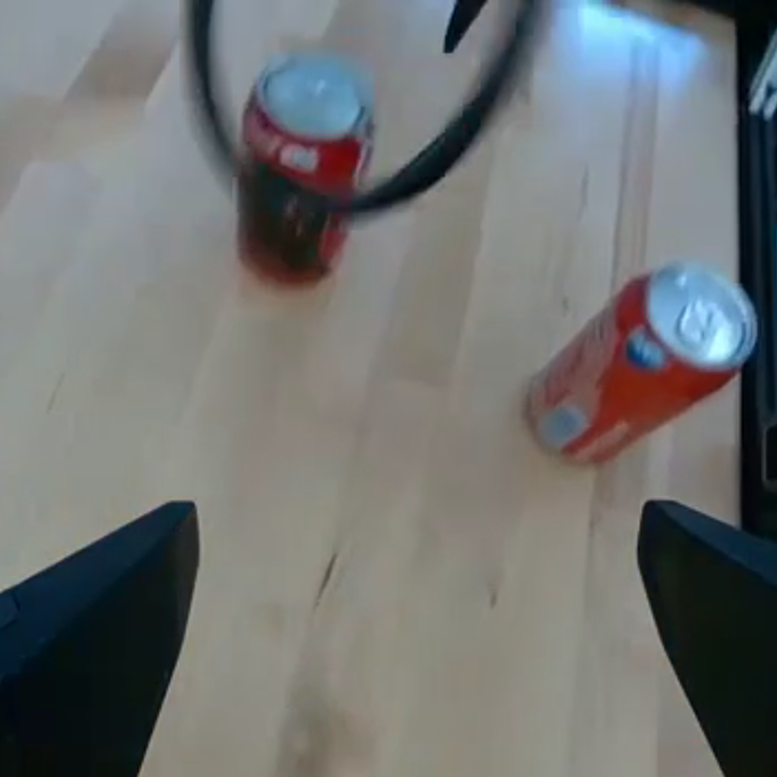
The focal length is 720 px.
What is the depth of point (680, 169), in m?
0.532
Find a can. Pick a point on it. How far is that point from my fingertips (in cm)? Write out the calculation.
Where the fingertips would meet: at (411, 531), depth: about 11.0 cm
Can: at (660, 350), depth: about 31.4 cm
Ahead = object depth - fingertip depth = 31.4 - 11.0 = 20.4 cm
Right of the fingertips: about 12.9 cm
Down from the fingertips: about -4.3 cm
Distance = sqrt(ahead^2 + right^2 + down^2) = sqrt(20.4^2 + 12.9^2 + (-4.3)^2) = 24.5 cm
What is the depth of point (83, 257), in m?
0.413
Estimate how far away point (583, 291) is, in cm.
46.8
